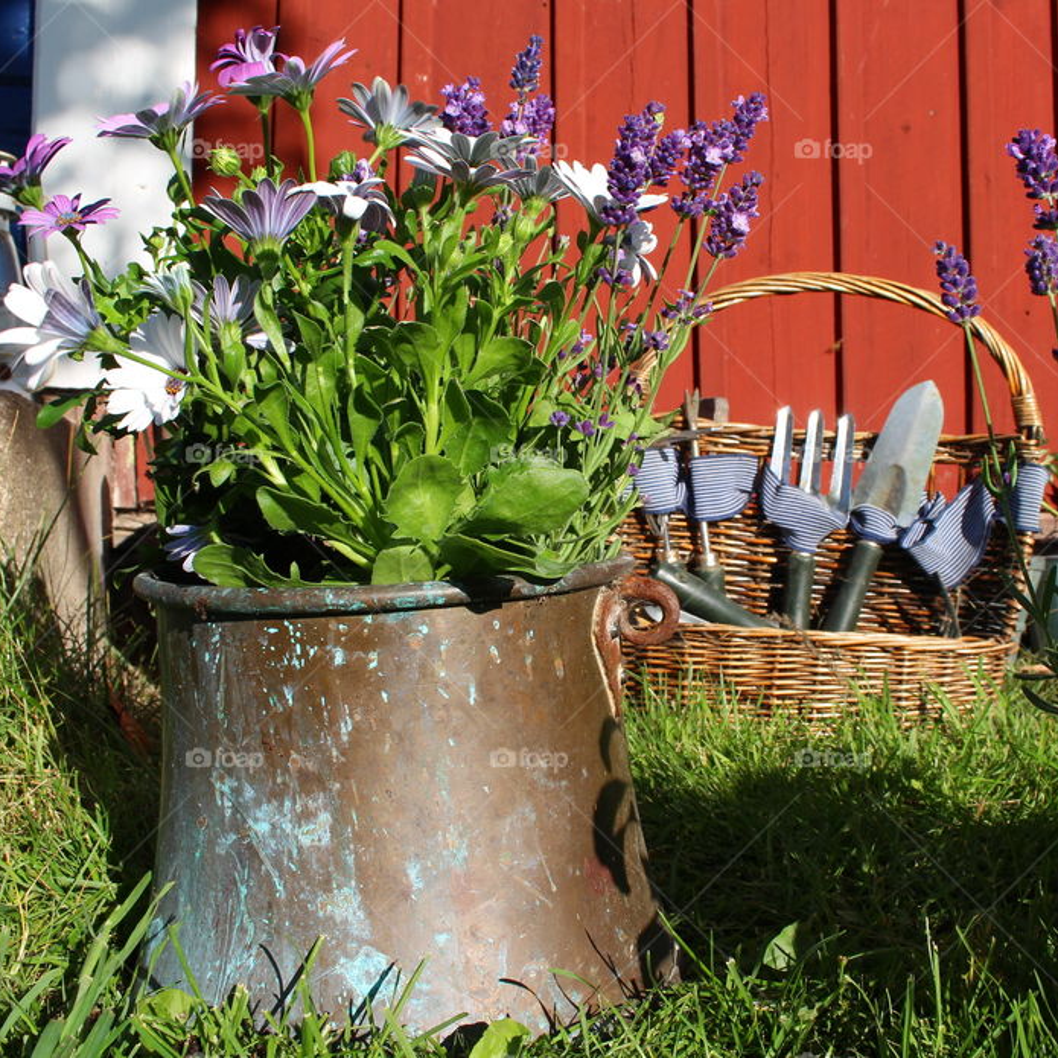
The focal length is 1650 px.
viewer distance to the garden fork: 1.78 meters
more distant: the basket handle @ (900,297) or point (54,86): Point (54,86)
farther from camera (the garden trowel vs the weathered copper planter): The garden trowel
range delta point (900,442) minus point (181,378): 0.71 meters
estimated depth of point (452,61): 2.00 meters
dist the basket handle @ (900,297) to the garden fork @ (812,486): 0.23 meters
